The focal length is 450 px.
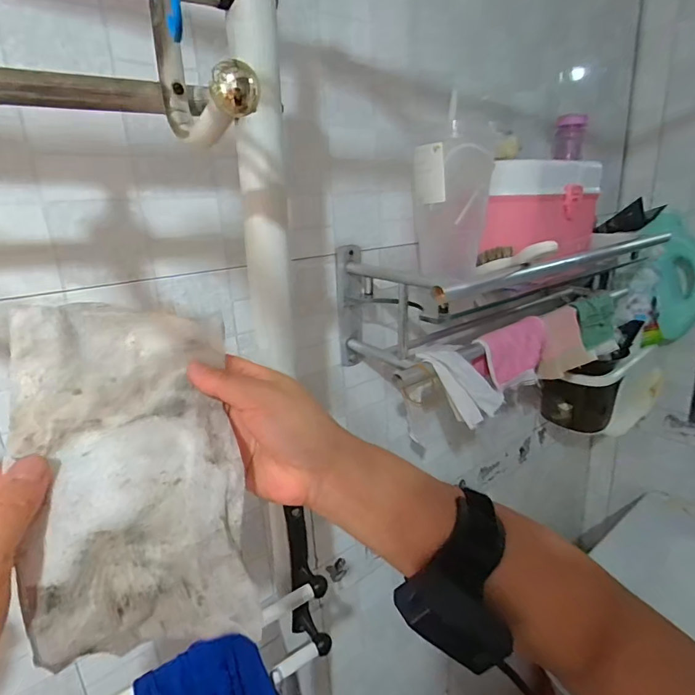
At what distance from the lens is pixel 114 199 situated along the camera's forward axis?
40.5cm

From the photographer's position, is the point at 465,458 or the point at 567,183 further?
the point at 465,458

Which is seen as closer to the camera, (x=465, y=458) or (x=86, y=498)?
(x=86, y=498)

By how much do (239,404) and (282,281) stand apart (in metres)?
0.111

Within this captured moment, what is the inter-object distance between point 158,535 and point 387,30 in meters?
0.602

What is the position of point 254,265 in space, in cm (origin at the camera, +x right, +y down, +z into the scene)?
(-7.1, -6.3, 34.2)

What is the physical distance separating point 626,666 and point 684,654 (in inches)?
1.85

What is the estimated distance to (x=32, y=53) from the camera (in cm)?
34.7

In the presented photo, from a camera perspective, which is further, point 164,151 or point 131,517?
point 164,151

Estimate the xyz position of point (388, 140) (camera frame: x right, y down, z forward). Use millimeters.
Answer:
(53, -267, 575)

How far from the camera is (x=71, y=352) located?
254mm

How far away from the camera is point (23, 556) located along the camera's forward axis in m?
0.211

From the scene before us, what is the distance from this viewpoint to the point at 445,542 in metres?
0.277

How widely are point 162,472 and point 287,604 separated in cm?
22.5

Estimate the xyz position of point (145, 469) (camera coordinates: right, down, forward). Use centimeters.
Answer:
(-11.1, 6.7, 24.7)

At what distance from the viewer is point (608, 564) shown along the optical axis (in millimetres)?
1036

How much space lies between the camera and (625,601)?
0.294 metres

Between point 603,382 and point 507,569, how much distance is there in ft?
2.208

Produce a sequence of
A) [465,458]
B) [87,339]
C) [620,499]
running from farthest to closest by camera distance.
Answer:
[620,499] → [465,458] → [87,339]

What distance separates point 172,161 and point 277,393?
10.99 inches

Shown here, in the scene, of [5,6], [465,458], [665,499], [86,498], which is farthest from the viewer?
[665,499]

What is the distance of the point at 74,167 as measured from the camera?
381 millimetres

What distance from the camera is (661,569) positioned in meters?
0.962
